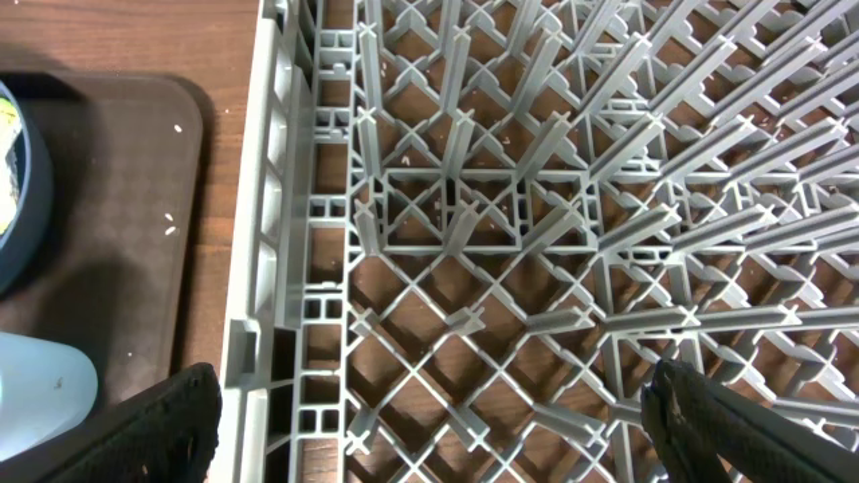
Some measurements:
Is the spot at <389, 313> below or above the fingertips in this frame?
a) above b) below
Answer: a
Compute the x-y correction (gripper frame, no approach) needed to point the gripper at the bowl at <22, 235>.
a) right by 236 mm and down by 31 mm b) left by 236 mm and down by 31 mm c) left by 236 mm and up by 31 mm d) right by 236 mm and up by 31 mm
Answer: b
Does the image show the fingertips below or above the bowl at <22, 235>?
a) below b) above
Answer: a
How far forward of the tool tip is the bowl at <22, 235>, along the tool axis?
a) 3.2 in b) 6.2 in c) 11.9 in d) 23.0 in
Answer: b
